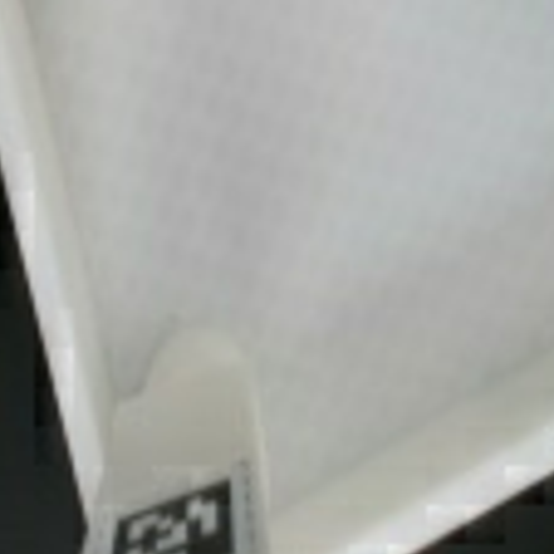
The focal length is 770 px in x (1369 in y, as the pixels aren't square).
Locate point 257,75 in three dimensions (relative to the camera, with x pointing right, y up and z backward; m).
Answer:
(-0.005, 0.029, -0.197)

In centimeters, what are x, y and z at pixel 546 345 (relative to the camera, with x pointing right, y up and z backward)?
(7.2, -1.0, -21.0)

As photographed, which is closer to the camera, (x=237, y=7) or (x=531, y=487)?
(x=237, y=7)

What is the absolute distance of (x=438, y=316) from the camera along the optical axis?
0.680 ft

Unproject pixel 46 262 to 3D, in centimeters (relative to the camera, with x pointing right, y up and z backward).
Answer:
(-5.6, 0.2, -18.7)

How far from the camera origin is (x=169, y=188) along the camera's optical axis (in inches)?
7.80

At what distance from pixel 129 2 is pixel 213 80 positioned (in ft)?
0.08

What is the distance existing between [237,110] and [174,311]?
3.4 centimetres

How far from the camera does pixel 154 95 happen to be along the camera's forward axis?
0.641 ft

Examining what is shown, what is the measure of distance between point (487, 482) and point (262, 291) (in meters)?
0.06

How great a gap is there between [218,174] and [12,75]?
0.170 feet

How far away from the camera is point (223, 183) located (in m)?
0.20

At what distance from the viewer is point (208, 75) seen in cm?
19.6

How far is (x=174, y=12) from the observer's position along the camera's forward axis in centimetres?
19.4

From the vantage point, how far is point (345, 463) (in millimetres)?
210

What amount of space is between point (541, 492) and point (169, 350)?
0.10m

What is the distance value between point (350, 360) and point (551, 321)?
0.05 m

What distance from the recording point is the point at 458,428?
0.21m

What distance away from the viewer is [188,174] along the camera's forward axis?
0.650 feet
